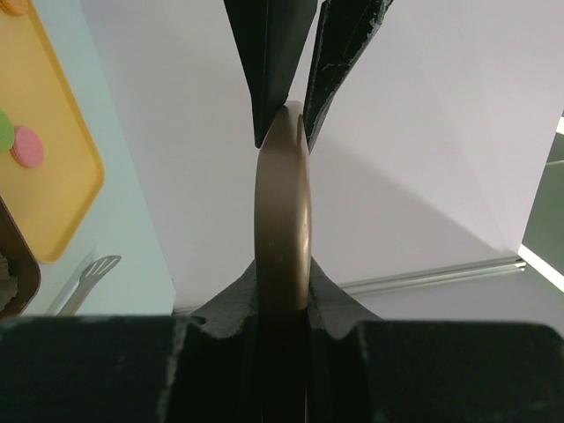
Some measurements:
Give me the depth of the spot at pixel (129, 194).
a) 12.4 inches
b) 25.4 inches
b
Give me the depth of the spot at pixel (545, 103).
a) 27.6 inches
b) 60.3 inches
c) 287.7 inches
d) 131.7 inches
a
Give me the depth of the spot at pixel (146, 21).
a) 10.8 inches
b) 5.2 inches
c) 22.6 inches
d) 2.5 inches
c
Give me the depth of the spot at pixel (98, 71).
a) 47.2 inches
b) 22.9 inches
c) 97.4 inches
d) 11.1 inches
b
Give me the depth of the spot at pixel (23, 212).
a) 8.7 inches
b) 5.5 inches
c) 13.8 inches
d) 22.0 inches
c
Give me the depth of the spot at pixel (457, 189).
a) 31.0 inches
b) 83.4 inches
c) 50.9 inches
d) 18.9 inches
a
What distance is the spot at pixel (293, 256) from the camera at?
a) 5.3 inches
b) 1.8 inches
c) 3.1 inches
c
